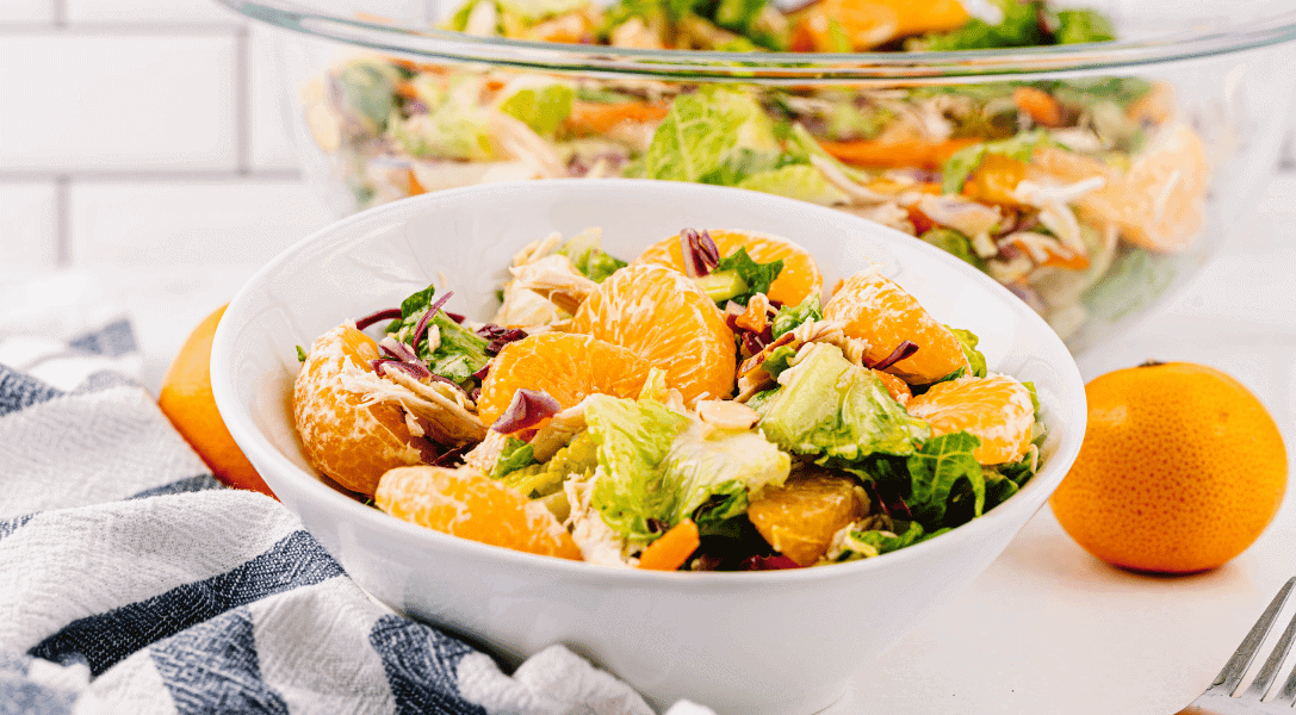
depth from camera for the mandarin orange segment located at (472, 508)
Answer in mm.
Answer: Roughly 317 mm.
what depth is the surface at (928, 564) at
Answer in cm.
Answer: Approximately 31.5 cm.
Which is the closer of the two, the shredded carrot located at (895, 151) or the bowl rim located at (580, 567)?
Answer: It's the bowl rim.
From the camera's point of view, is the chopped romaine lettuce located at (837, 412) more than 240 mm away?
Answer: yes
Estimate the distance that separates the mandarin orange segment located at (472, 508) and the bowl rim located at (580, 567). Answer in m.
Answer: The distance is about 0.029 m.
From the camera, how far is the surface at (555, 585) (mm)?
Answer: Close to 307 mm.
